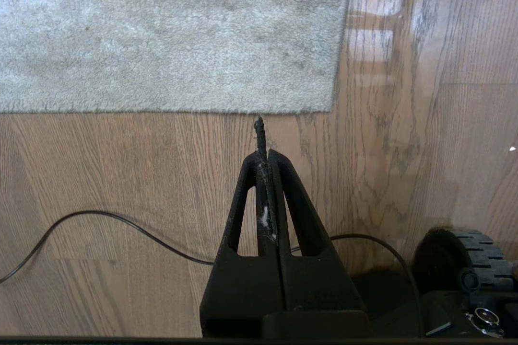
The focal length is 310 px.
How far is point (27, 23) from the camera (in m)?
0.41
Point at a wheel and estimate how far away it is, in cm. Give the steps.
Pixel: (455, 250)
Edges: (413, 260), (504, 259)
Apparent span = √((504 - 413)² + (260 - 259)²) = 91 px
Actual span ≈ 13.6 cm
Distance = focal length · actual span / apparent span = 310 · 13.6 / 91 = 46.3 cm
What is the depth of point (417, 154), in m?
0.48
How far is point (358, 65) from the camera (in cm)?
42.8
